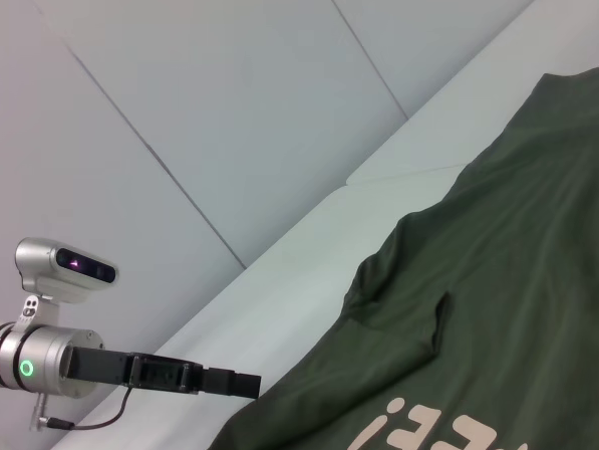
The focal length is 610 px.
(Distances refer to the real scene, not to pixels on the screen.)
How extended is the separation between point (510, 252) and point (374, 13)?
687mm

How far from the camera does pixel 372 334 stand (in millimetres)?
492

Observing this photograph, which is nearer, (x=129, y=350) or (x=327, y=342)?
(x=327, y=342)

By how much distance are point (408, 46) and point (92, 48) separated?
20.94 inches

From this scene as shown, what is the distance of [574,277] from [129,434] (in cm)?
50.9

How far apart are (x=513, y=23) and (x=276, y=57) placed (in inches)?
19.01

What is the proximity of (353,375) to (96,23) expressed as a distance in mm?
643

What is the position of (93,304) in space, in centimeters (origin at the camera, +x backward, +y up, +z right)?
(-87.2, -11.4, -29.2)

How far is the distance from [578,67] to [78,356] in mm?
634

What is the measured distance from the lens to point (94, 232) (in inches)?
34.21

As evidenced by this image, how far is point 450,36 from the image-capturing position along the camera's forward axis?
3.650 ft

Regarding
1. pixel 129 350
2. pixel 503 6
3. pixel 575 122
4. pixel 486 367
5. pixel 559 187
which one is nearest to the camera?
pixel 486 367

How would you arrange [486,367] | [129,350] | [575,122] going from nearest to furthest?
[486,367]
[575,122]
[129,350]

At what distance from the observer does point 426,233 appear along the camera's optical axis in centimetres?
59.0

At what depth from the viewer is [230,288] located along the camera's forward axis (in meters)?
0.90

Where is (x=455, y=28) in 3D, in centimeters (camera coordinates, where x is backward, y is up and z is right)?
(-111.6, 35.8, 28.4)

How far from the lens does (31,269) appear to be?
50.3 centimetres

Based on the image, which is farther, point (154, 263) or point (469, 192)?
point (154, 263)

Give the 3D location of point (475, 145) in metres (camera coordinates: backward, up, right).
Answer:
(-0.732, 0.096, 0.211)

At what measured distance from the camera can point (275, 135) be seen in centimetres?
97.3

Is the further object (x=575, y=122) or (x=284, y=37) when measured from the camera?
(x=284, y=37)

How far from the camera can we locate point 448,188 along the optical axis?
0.67 m

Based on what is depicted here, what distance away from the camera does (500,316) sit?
1.342ft
